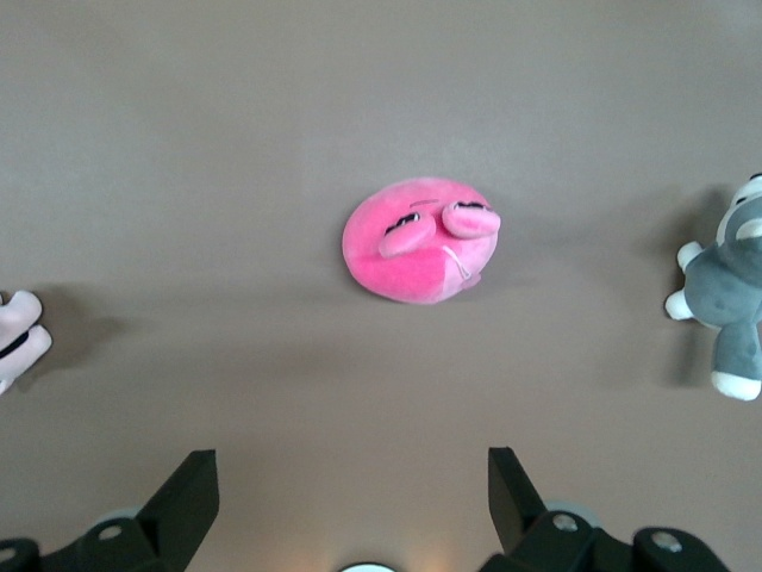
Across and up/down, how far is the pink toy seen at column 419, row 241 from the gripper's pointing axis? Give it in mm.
Right: 53 millimeters; up: 71 millimeters.
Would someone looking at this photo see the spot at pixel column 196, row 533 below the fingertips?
Yes.
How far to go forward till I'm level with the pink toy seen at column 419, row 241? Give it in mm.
Approximately 347 millimeters.
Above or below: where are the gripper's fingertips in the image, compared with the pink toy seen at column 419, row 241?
Below.
